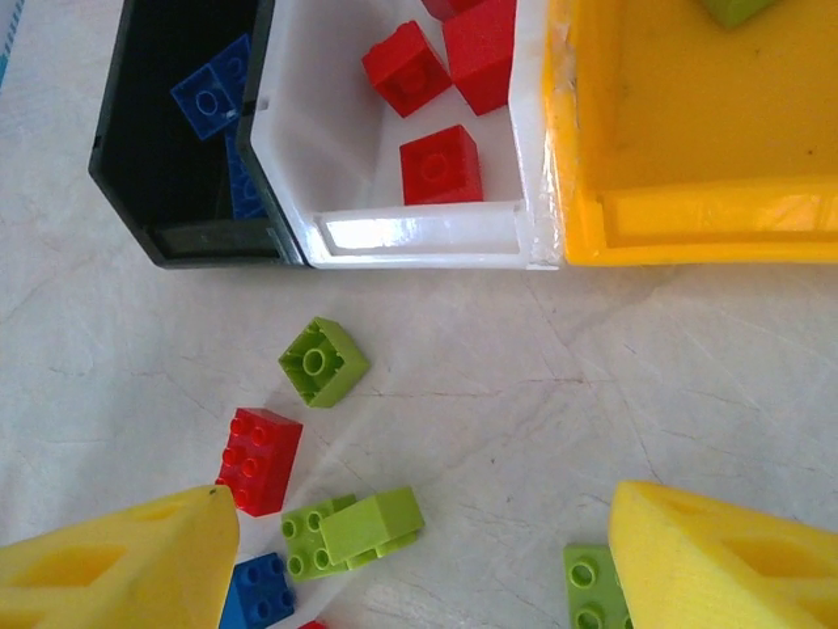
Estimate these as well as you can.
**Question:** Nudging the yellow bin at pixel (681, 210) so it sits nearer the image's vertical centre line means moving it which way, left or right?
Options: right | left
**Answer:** left

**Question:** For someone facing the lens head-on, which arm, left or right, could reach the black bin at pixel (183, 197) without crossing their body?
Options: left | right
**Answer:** right

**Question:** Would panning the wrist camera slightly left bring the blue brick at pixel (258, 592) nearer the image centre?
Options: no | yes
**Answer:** yes

